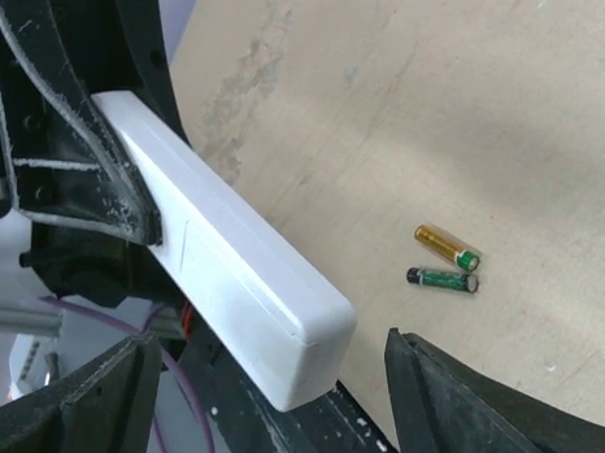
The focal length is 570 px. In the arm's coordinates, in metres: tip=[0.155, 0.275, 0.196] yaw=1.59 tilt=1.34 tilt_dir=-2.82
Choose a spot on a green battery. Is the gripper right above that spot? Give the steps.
Green battery: pixel (425, 277)
Where the gripper would land: (275, 332)
Gap right in the picture ≈ -0.077 m (measured in the arm's xy plane; from this camera angle, the point appears right of the landing spot)
Gap up in the picture ≈ 0.065 m
Picture right, in the arm's axes = (cos(yaw), sin(yaw)) = (cos(1.59), sin(1.59)) = (-0.019, 1.000)
Picture up, in the arm's axes = (-sin(yaw), cos(yaw)) = (-1.000, -0.019)
Move = gap right · picture right + gap up · picture up = -0.077 · (-0.019, 1.000) + 0.065 · (-1.000, -0.019) = (-0.064, -0.078) m
New position = tip + move = (0.155, 0.275) + (-0.064, -0.078) = (0.091, 0.197) m
Distance to move = √((-0.064)² + (-0.078)²) = 0.101 m
Lined up (within 0.02 m)? 0.101 ≥ 0.02, so no
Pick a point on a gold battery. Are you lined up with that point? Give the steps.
Gold battery: pixel (432, 236)
Where the gripper would land: (275, 332)
Gap right in the picture ≈ -0.068 m (measured in the arm's xy plane; from this camera angle, the point appears right of the landing spot)
Gap up in the picture ≈ 0.087 m
Picture right, in the arm's axes = (cos(yaw), sin(yaw)) = (cos(1.59), sin(1.59)) = (-0.019, 1.000)
Picture up, in the arm's axes = (-sin(yaw), cos(yaw)) = (-1.000, -0.019)
Move = gap right · picture right + gap up · picture up = -0.068 · (-0.019, 1.000) + 0.087 · (-1.000, -0.019) = (-0.086, -0.070) m
New position = tip + move = (0.155, 0.275) + (-0.086, -0.070) = (0.069, 0.205) m
Distance to move = √((-0.086)² + (-0.070)²) = 0.111 m
Lined up (within 0.02 m)? 0.111 ≥ 0.02, so no
